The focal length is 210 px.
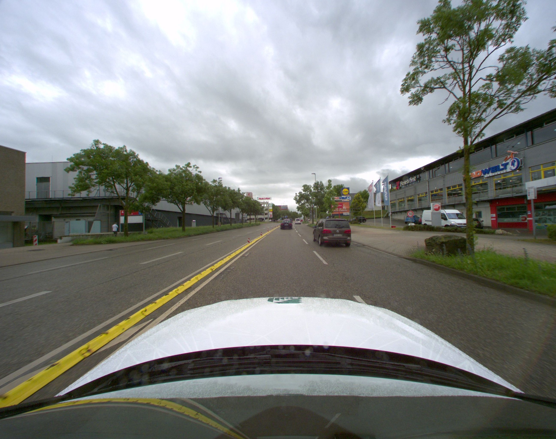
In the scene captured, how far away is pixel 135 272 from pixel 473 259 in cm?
979

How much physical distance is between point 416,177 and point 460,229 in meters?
31.6

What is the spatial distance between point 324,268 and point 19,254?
56.0ft

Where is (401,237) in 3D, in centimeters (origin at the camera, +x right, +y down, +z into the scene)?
(775, 125, 1350)

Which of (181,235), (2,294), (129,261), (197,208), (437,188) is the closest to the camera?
(2,294)

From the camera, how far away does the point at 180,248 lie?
12.5m

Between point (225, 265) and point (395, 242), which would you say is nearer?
point (225, 265)

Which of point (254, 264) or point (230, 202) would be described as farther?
point (230, 202)

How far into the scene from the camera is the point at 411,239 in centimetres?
1238

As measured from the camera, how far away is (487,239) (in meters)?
10.5

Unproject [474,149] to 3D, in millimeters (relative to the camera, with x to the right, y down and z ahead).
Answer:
(5788, -2043, 6264)

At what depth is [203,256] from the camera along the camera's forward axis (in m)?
9.01

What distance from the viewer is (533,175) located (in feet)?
76.0

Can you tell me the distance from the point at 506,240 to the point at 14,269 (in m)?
21.2

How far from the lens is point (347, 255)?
853cm

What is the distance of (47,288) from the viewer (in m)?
5.25

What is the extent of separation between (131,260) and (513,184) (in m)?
36.3

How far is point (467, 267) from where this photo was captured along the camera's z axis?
5.53 meters

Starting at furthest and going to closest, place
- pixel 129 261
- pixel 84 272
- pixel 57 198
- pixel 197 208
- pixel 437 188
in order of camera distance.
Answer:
pixel 197 208 → pixel 437 188 → pixel 57 198 → pixel 129 261 → pixel 84 272

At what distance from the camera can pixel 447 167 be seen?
36117 mm

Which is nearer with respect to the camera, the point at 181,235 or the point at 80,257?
the point at 80,257

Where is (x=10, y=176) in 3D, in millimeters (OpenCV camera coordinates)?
(-28143, -4248, 21596)

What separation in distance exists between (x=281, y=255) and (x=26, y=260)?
41.4 ft
